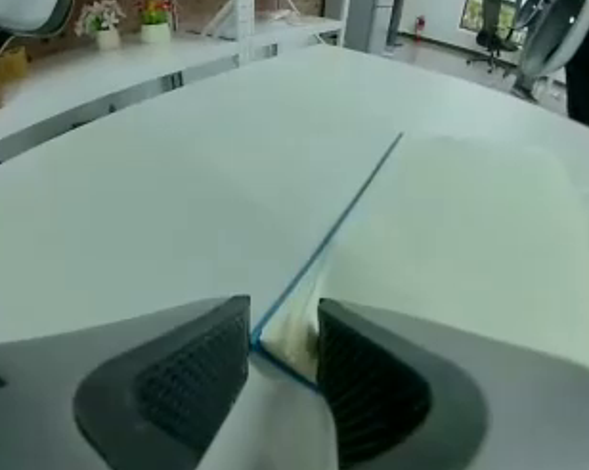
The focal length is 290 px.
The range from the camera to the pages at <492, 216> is 17.2 cm.
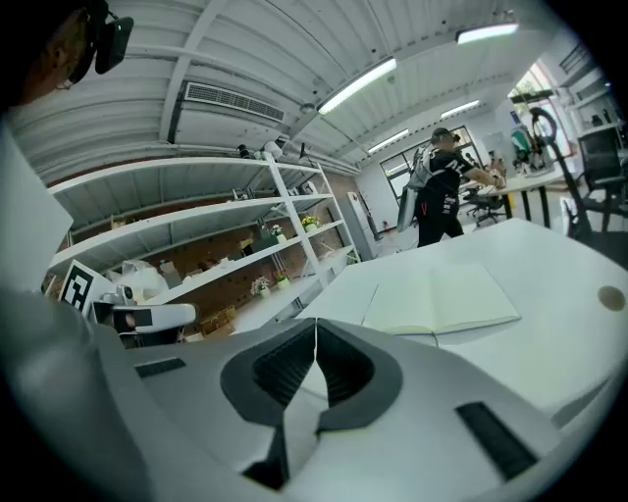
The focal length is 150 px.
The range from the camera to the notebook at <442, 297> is 24.2 cm.
